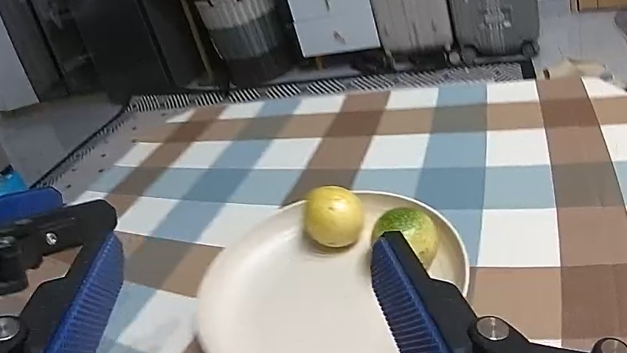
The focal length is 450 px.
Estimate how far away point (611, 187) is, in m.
0.295
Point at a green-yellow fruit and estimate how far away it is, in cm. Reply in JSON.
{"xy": [420, 230], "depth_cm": 30.0}
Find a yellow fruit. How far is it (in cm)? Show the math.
Pixel: (334, 213)
Edge pixels: (334, 186), (334, 247)
Span in the image = 247 − 186 = 61 px
True span ≈ 4.9 cm
Distance = focal length × true span / span in the image = 450 × 4.9 / 61 = 36.1 cm
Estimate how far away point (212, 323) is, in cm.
30.8
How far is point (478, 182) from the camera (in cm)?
37.5
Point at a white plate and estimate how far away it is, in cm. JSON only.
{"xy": [289, 313], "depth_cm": 31.5}
